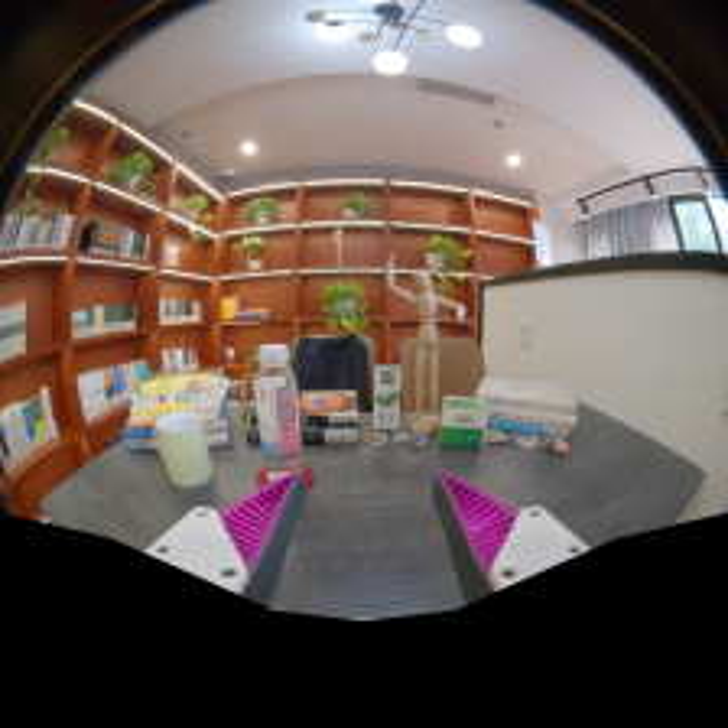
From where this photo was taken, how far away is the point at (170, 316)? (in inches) about 72.1in
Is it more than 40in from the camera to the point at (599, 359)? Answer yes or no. no
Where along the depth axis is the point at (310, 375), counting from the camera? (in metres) about 1.149m
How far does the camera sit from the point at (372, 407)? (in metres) about 1.106m
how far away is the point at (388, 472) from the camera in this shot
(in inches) about 16.3in
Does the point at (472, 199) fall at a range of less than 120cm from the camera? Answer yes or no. no
